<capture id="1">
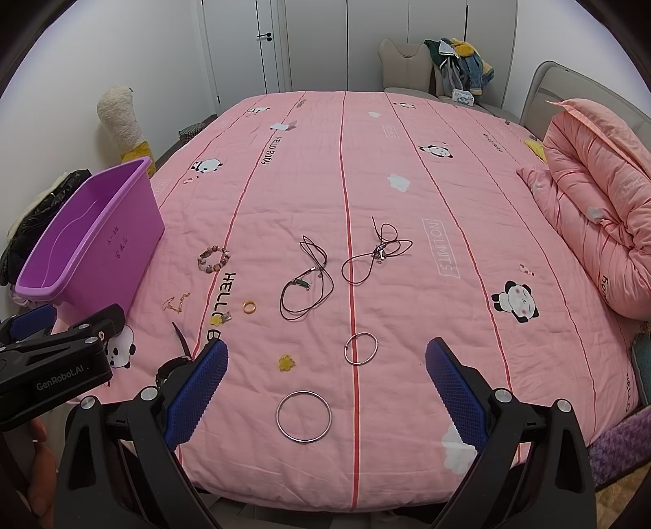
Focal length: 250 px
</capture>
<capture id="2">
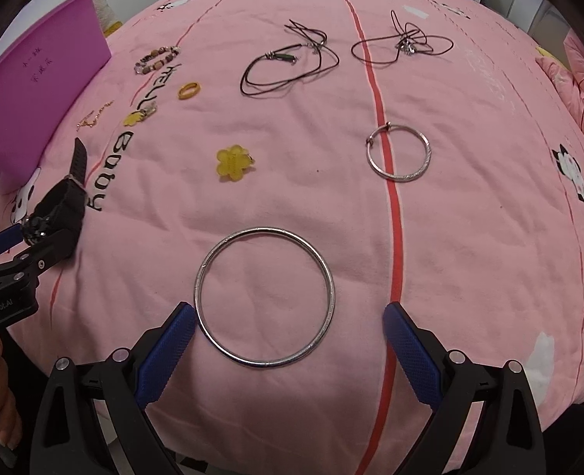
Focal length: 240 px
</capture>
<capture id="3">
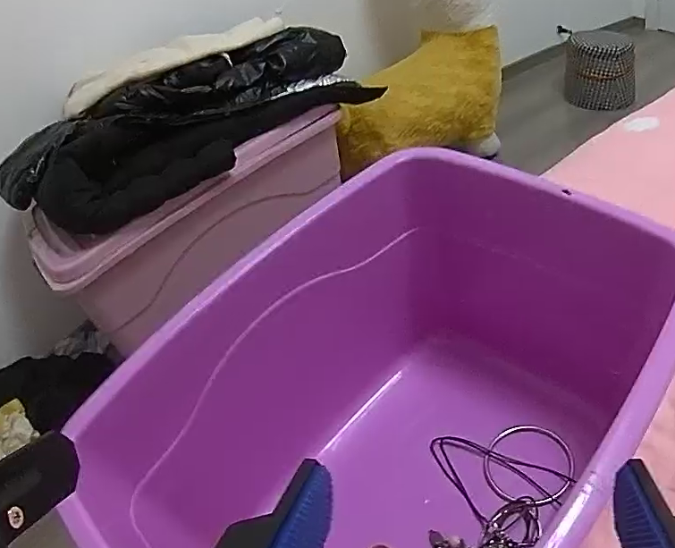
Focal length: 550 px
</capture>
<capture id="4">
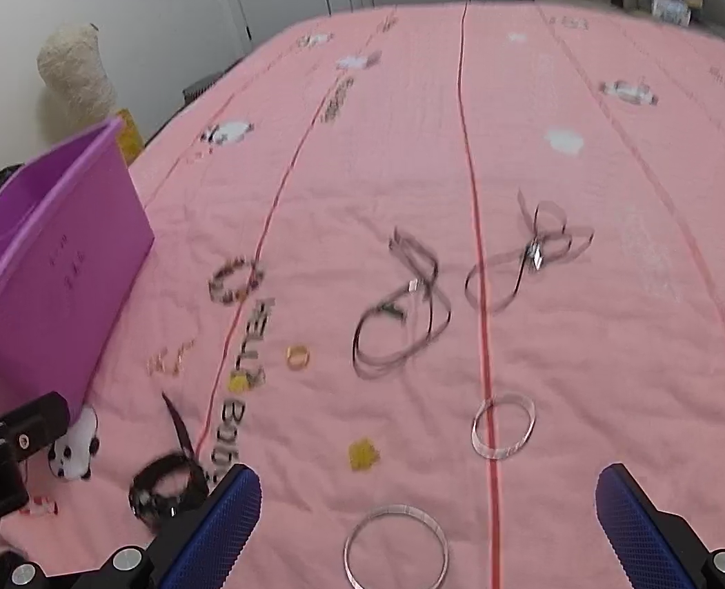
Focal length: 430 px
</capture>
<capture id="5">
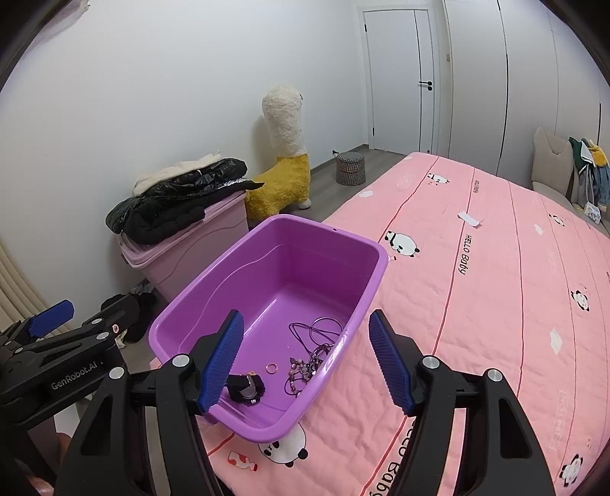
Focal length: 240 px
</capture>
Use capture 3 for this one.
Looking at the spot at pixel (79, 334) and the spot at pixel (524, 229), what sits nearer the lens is the spot at pixel (524, 229).
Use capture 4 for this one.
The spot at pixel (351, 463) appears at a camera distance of 29.6 cm.
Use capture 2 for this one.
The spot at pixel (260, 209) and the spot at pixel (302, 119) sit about 7.3 cm from each other.
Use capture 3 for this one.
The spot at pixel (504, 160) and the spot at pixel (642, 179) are 103.7 cm apart.
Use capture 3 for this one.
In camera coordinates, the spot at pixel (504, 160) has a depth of 163.1 cm.
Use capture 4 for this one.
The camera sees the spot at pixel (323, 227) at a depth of 48.4 cm.
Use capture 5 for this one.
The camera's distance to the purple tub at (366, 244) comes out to 39.6 cm.
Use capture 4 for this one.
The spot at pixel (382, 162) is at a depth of 55.6 cm.
